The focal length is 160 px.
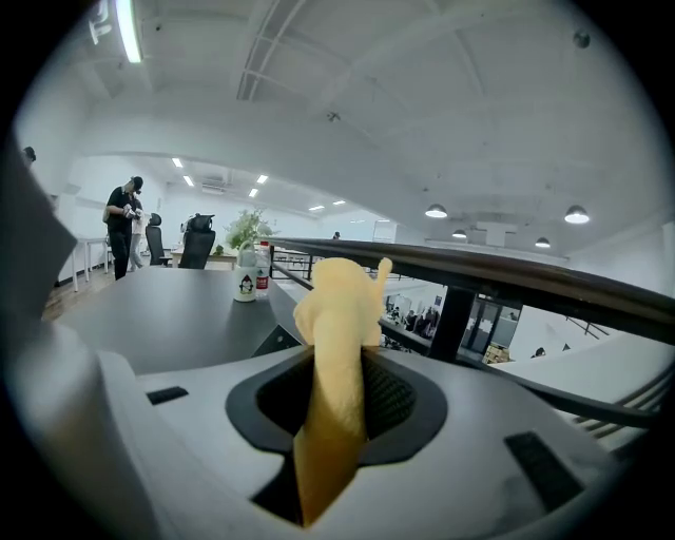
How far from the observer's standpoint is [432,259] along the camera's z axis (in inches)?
12.26

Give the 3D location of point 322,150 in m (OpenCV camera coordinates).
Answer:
(-0.319, -2.305, 2.758)

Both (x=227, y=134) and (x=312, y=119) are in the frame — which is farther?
(x=312, y=119)

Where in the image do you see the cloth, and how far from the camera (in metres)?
(339, 307), 0.100 metres

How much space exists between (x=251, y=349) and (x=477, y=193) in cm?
559.4

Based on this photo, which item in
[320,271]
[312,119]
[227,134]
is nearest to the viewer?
[320,271]

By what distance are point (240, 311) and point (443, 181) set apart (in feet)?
16.385

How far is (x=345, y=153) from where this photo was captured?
298.4 centimetres

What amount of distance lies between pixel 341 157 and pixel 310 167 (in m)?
0.723

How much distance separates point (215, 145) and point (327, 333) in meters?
3.361

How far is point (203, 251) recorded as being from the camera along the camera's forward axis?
1149 millimetres

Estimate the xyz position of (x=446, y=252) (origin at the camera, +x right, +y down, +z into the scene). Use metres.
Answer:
(0.224, -0.028, 0.293)

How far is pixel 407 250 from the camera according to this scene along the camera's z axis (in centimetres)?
36.3

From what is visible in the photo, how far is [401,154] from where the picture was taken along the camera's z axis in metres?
3.064

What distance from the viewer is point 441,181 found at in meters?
3.565

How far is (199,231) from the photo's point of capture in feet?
3.938

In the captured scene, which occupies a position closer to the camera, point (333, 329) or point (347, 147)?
point (333, 329)

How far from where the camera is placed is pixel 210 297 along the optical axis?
0.491m
